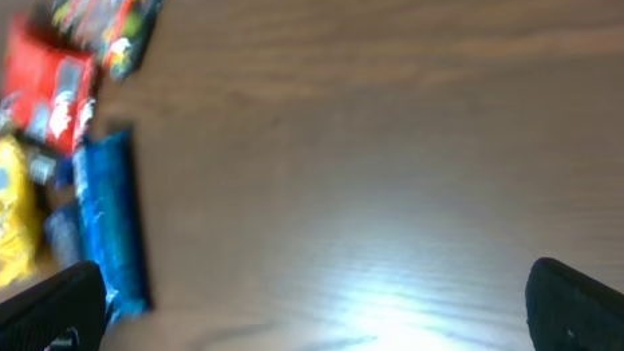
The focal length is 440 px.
Lining my fingers up with the blue wrapper at <113, 248> takes a sideways move of 18 cm left.
For the fingertips to be even with the blue wrapper at <113, 248>, the arm must advance 25 cm.
